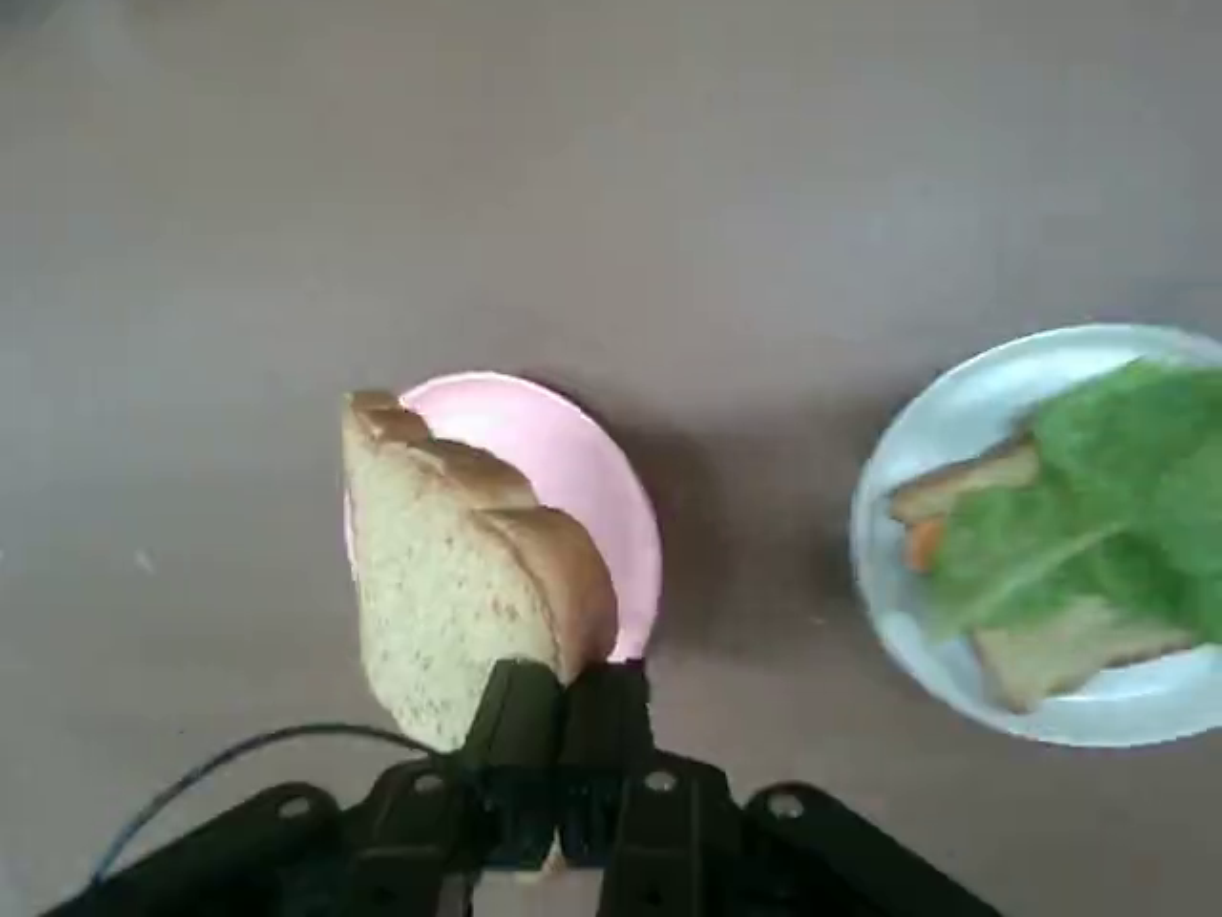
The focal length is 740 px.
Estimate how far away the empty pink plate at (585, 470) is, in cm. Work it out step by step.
Physical span ≈ 16.0 cm
Edge pixels: (468, 372), (658, 607)
Span in pixels = √((658 − 468)² + (607 − 372)²) = 302 px
Depth = focal length × physical span / span in pixels = 740 × 16.0 / 302 = 39.2 cm
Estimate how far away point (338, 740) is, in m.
0.521
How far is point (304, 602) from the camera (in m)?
0.509
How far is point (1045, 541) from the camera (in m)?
0.295
